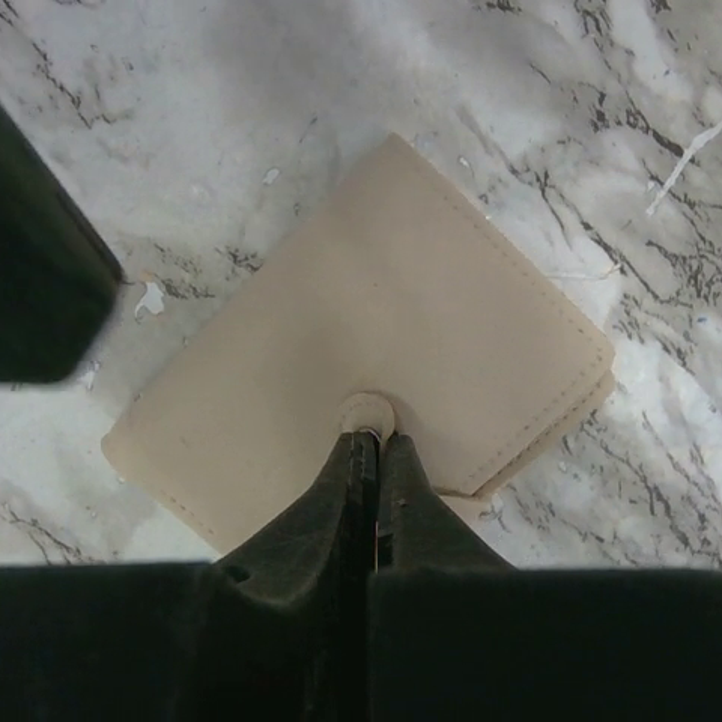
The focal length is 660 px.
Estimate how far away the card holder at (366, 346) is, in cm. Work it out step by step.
Physical size ≈ 10.8 cm
Opposite edges: (220, 551), (514, 245)
Size in the image = √((514 − 220)² + (551 − 245)²) = 424 px
Depth = focal length × physical size / size in the image = 660 × 10.8 / 424 = 16.8 cm
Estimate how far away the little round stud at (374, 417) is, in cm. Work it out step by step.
Physical size ≈ 1.4 cm
Opposite edges: (340, 407), (395, 423)
Size in the image = √((395 − 340)² + (423 − 407)²) = 57 px
Depth = focal length × physical size / size in the image = 660 × 1.4 / 57 = 16.2 cm
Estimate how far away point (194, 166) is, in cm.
16.0
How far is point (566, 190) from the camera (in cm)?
15.7
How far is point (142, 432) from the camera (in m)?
0.166
